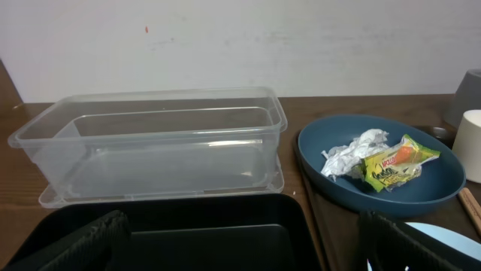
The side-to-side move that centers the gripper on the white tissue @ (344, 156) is 14.3 centimetres right.
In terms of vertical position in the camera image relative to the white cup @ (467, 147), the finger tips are further down.
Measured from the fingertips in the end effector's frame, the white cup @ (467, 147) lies 30.1 centimetres right, 8.4 centimetres down and 21.4 centimetres forward.
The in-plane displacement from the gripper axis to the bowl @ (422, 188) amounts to 23.4 centimetres right and 12.8 centimetres down.
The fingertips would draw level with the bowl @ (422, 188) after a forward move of 18.3 centimetres.
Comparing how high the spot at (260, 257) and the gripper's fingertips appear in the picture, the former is lower.
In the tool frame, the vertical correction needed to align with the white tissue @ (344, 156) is 10.4 centimetres down.
